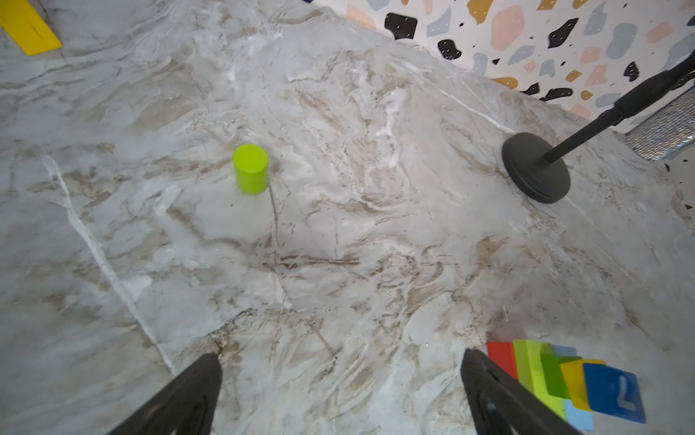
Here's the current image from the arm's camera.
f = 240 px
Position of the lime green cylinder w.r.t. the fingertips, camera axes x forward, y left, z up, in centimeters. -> [11.9, 8.1, 9.9]
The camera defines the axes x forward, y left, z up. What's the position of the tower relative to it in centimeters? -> [20.1, -17.5, -11.5]
